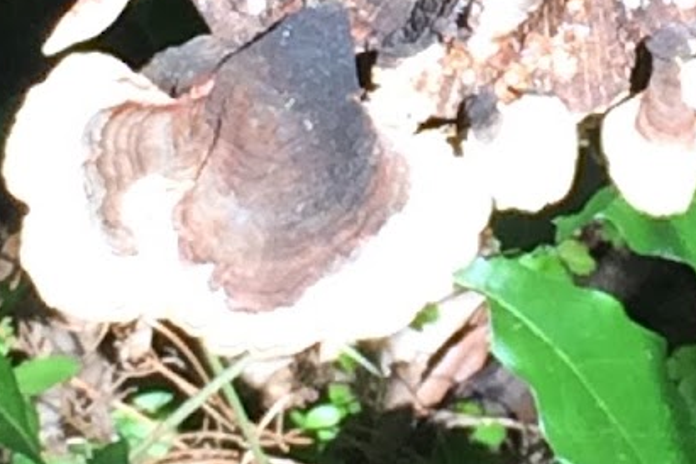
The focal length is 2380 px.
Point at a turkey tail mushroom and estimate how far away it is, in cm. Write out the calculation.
Location: (241, 198)
Edges: (4, 173), (485, 219)
Apparent size = sqrt((485 - 4)^2 + (219 - 173)^2) = 483 px
True size ≈ 7.6 cm
Depth = focal length * true size / apparent size = 2380 * 7.6 / 483 = 37.4 cm
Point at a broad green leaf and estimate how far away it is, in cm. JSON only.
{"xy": [627, 434], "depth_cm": 42.4}
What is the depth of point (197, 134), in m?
0.373
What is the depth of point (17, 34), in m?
0.550
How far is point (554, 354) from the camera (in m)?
0.427
